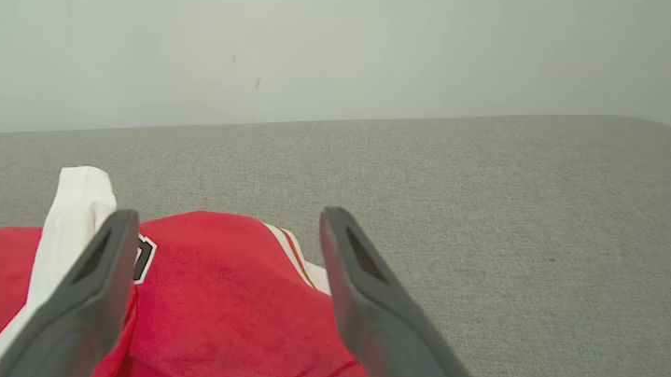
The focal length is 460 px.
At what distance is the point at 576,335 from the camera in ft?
0.882

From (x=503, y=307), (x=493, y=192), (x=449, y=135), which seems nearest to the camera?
(x=503, y=307)

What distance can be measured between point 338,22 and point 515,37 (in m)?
0.222

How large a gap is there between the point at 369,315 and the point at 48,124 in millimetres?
757

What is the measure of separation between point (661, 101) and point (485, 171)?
405 mm

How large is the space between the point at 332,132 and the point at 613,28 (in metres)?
0.392

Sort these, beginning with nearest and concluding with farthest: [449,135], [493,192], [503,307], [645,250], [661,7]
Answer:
[503,307] < [645,250] < [493,192] < [449,135] < [661,7]

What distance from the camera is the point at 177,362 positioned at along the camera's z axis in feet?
0.687

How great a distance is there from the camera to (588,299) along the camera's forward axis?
29.1 cm

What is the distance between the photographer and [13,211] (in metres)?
0.344

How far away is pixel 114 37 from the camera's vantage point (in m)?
0.609

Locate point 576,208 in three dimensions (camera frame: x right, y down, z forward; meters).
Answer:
(0.172, 0.015, 0.365)

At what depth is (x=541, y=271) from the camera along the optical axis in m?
0.308

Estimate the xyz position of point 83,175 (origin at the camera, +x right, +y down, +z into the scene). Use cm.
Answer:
(-14.4, -0.8, 24.1)

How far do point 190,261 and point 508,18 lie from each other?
0.540 m

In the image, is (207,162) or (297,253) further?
(207,162)

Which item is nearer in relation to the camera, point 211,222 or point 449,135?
point 211,222

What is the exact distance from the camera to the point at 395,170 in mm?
405

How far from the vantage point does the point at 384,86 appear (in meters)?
0.654

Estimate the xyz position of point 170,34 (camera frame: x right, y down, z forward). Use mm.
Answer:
(-227, -216, 610)

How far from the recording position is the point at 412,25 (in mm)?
617

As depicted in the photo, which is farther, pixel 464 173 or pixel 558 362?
pixel 464 173

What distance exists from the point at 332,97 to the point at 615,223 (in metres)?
0.396
